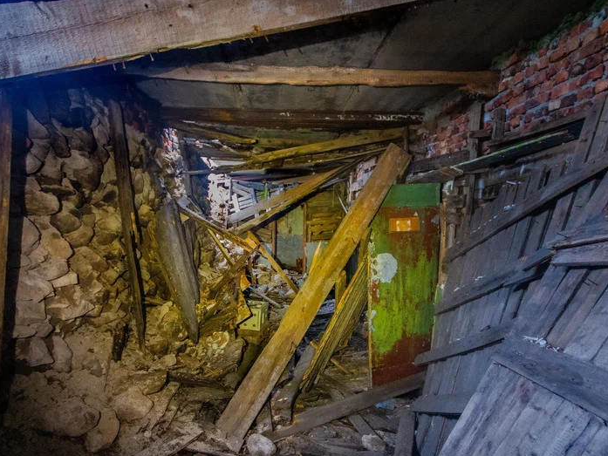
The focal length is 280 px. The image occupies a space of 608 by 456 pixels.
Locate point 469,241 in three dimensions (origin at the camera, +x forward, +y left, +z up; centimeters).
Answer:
(272, -154, -13)

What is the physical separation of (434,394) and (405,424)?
39cm

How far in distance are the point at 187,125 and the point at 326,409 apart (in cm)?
385

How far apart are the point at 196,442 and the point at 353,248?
89.5 inches

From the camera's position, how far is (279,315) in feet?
15.7

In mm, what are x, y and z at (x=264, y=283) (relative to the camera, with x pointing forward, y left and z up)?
(6208, 903, -1248)

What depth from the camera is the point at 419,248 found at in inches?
122

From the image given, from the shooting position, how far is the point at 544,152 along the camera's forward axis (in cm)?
221

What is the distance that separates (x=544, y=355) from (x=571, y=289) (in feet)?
1.26

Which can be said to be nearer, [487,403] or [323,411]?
[487,403]

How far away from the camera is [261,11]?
1.30 meters

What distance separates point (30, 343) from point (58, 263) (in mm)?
592

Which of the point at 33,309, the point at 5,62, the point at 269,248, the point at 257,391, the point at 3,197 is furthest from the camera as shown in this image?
the point at 269,248

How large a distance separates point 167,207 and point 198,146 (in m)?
1.73

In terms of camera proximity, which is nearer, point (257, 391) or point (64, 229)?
point (64, 229)

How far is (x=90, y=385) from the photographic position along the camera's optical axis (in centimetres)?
222

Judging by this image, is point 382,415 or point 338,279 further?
point 338,279

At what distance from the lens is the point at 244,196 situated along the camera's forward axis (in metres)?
8.41

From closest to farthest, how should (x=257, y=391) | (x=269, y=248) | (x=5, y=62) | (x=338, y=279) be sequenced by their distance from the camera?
(x=5, y=62) < (x=257, y=391) < (x=338, y=279) < (x=269, y=248)

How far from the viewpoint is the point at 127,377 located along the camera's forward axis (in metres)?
2.51

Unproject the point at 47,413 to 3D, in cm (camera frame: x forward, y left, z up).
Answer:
(192, 187, -135)

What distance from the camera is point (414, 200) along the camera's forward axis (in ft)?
10.1

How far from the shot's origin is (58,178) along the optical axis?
2153mm
